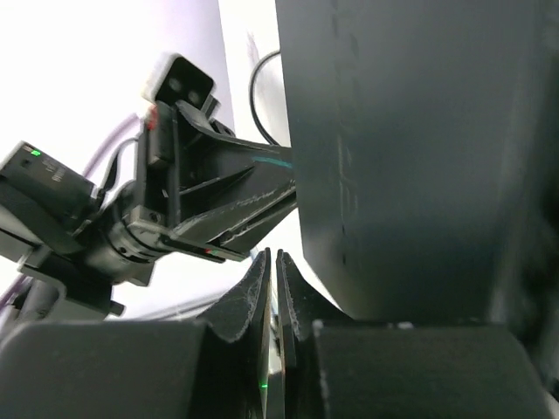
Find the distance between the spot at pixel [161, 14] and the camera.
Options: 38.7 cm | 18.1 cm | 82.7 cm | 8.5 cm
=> 38.7 cm
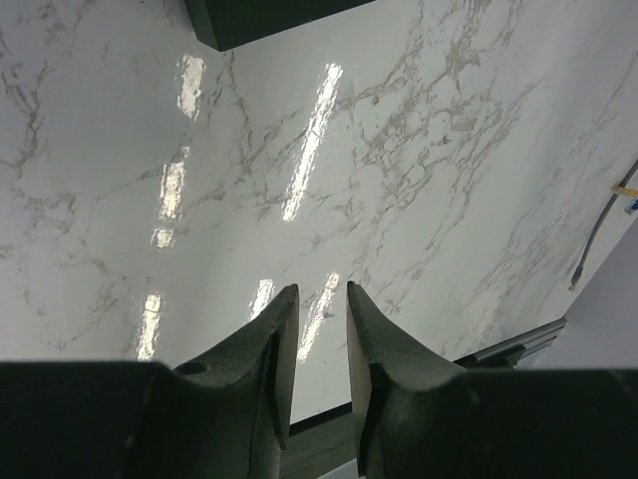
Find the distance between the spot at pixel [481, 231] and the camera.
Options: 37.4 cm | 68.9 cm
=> 37.4 cm
